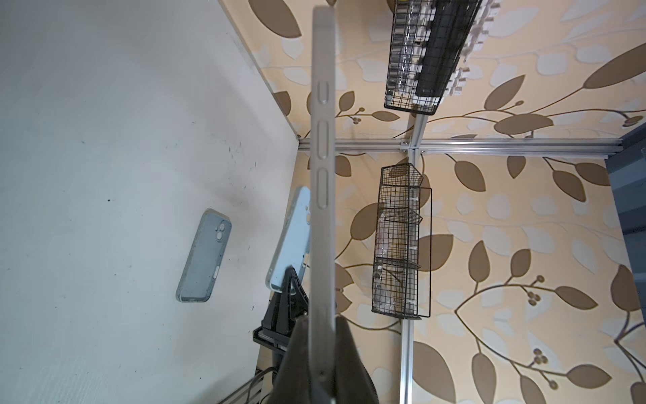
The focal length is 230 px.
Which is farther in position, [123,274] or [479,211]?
[479,211]

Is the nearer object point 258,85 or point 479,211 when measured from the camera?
point 258,85

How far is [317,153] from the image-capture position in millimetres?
71

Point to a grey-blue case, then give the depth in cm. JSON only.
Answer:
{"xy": [205, 255], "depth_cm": 42.0}

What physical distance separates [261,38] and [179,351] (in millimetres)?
611

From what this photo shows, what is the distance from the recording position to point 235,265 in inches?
20.29

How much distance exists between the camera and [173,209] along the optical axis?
356 millimetres

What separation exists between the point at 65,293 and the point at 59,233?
0.199ft

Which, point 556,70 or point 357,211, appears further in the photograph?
point 357,211

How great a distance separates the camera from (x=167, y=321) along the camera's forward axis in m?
0.358

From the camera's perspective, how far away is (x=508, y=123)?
639 millimetres

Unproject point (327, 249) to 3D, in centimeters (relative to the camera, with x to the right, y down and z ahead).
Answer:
(0.2, 1.4, 7.0)

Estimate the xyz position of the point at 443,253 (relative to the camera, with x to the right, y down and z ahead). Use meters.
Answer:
(0.358, 0.144, 0.665)

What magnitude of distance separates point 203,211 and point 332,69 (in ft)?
1.357

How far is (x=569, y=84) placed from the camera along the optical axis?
504 mm

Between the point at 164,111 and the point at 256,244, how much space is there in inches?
13.95

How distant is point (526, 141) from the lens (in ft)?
2.246

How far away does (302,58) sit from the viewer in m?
0.546
